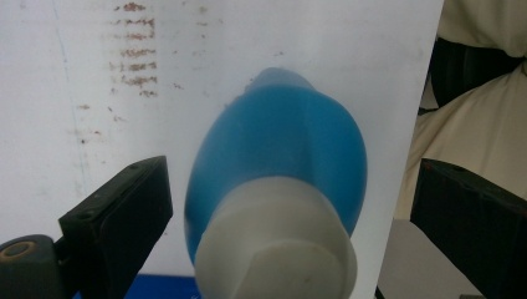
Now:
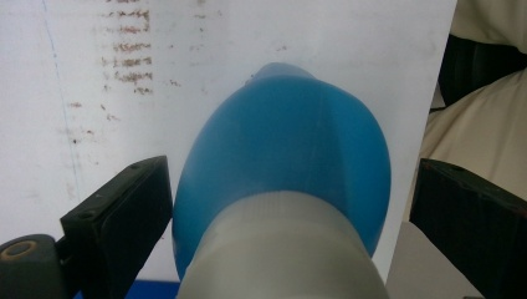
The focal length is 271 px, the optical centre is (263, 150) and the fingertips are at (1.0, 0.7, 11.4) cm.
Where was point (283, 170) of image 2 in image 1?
[277, 161]
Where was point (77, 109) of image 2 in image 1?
[85, 110]
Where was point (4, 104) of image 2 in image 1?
[16, 106]
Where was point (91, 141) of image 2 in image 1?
[98, 141]
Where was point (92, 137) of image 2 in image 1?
[99, 138]
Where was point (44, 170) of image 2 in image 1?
[53, 169]
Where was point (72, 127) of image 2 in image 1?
[81, 128]
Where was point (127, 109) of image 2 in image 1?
[133, 110]
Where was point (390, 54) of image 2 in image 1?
[381, 59]
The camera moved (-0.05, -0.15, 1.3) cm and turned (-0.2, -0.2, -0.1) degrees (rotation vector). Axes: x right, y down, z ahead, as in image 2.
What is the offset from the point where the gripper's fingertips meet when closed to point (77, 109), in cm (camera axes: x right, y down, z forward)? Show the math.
Match in image 1: (85, 110)
Lens distortion: small
With the camera's turn undone = (85, 110) rotated by (0.2, 0.2, 0.1) degrees = (86, 109)
Parallax in x = 86 - 77 = 9 px, too small to triangulate
Estimated depth: about 22.2 cm
Right of the camera: about -15.4 cm
Down from the camera: about -3.4 cm
Offset = (right, down, depth) - fingertips = (-15.4, -3.4, 22.2) - (1.0, 0.7, 11.4) = (-16.4, -4.1, 10.8) cm
Is that point where the fingertips would close? no
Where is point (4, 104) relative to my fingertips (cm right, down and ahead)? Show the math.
Match in image 1: (16, 106)
Lens distortion: small
With the camera's turn undone = (16, 106) rotated by (0.2, 0.2, 0.1) degrees = (18, 105)
Parallax in x = 18 - 4 = 14 px
Pixels from centre = 18 - 263 = -245 px
Depth = (focal length * move right - pixels from centre * move ahead) / parallax = (271 * (-0.05) - (-245) * 1.3) / 14 = (-13.55 - (-318.5)) / 14 = 304.95 / 14 = 21.8 cm
Right of the camera: about -21.1 cm
Down from the camera: about -3.7 cm
Offset = (right, down, depth) - fingertips = (-21.1, -3.7, 21.8) - (1.0, 0.7, 11.4) = (-22.1, -4.4, 10.4) cm
Is that point where the fingertips would close? no
